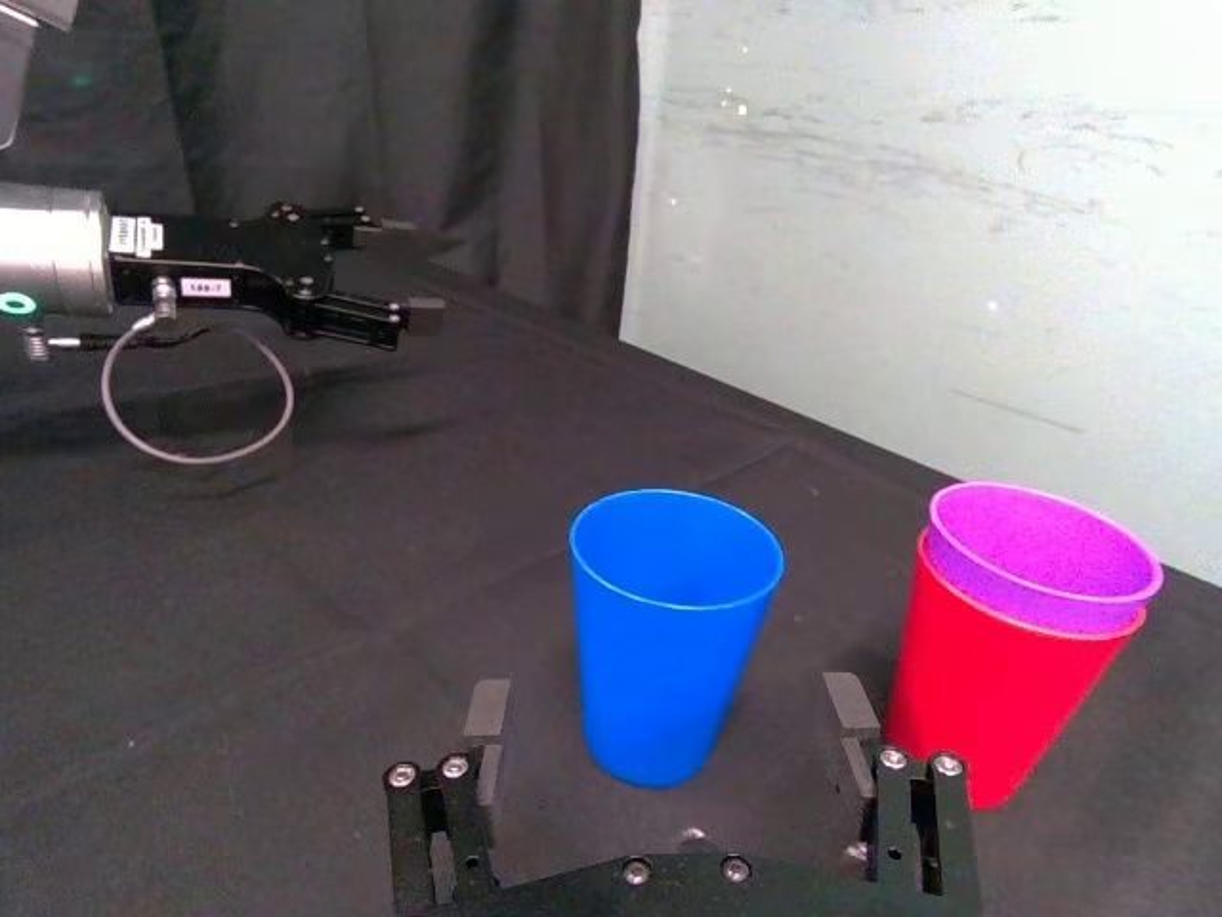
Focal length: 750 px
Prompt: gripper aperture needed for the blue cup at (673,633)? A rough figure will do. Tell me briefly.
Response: Approximately 6 cm.

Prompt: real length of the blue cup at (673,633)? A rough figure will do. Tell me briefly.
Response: Approximately 9 cm.

